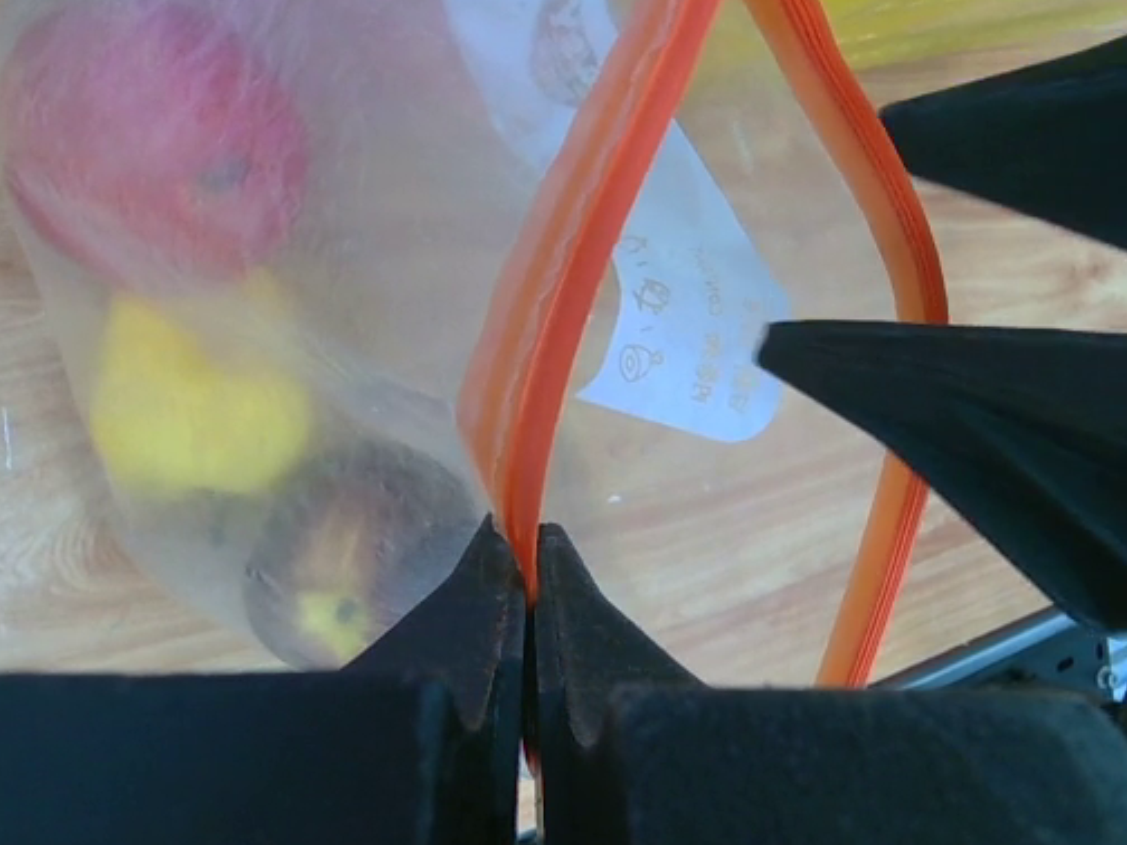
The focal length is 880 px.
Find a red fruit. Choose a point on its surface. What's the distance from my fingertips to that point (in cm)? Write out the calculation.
Where the fingertips would meet: at (528, 538), depth ≈ 14.9 cm
Red fruit: at (153, 141), depth ≈ 30.7 cm
Forward = object depth − fingertip depth = 30.7 − 14.9 = 15.8 cm
Right of the fingertips ≈ -13.3 cm
Down from the fingertips ≈ -12.0 cm
Distance = √(forward² + right² + down²) = √(15.8² + (-13.3)² + (-12.0)²) = 23.9 cm
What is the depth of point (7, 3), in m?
0.295
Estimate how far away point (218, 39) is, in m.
0.320
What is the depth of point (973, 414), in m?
0.137
